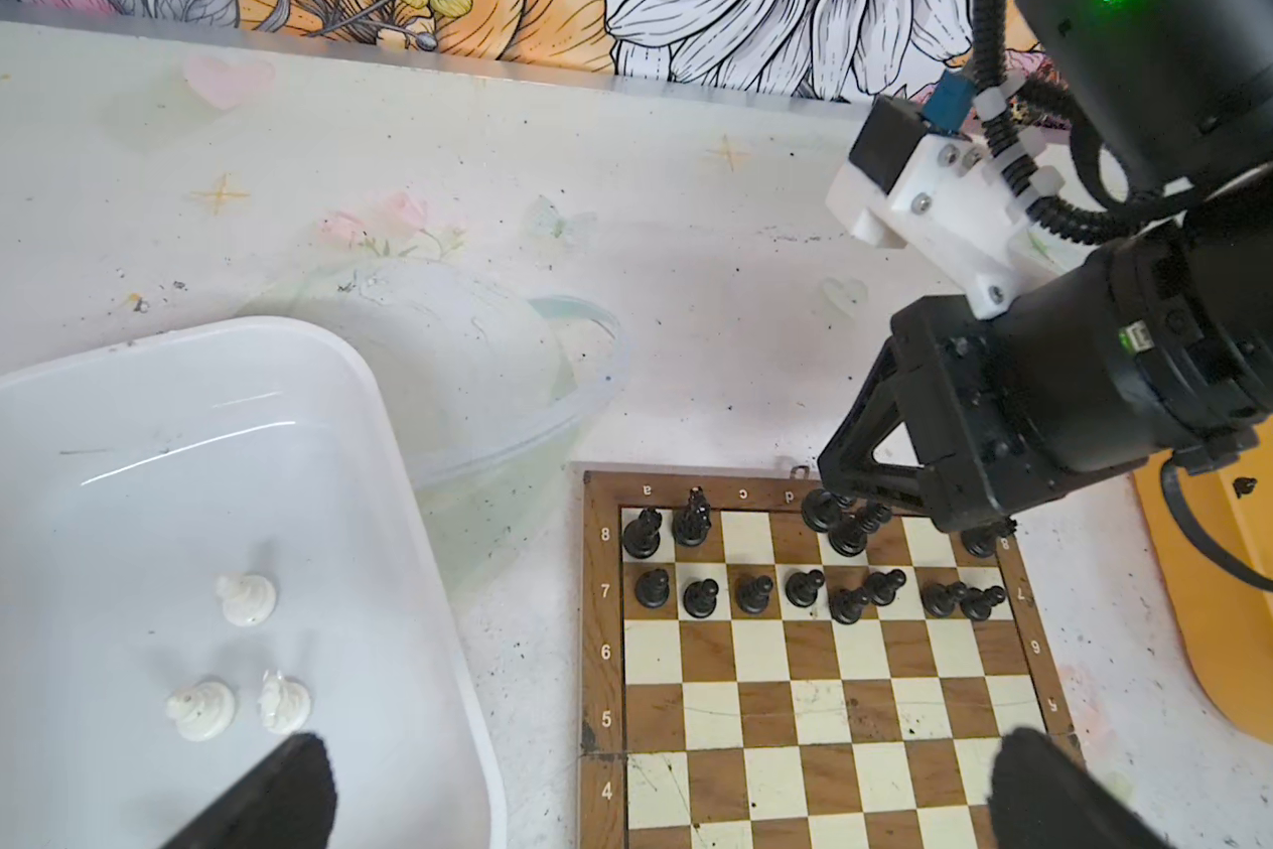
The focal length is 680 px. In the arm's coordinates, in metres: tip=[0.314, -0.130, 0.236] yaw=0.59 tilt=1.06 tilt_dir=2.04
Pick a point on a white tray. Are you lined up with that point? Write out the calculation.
White tray: at (39, 432)
Going straight down, the gripper lands at: (546, 838)
Error right in the picture ≈ -0.217 m
Error up in the picture ≈ 0.129 m
Picture right, in the arm's axes = (cos(yaw), sin(yaw)) = (cos(0.59), sin(0.59)) = (0.831, 0.556)
Picture up, in the arm's axes = (-sin(yaw), cos(yaw)) = (-0.556, 0.831)
Move = error right × picture right + error up × picture up = -0.217 × (0.831, 0.556) + 0.129 × (-0.556, 0.831) = (-0.252, -0.013) m
Goal = tip + move = (0.314, -0.130) + (-0.252, -0.013) = (0.062, -0.143) m
Length of the move = √((-0.252)² + (-0.013)²) = 0.252 m
Lined up (within 0.02 m)? 0.252 ≥ 0.02, so no
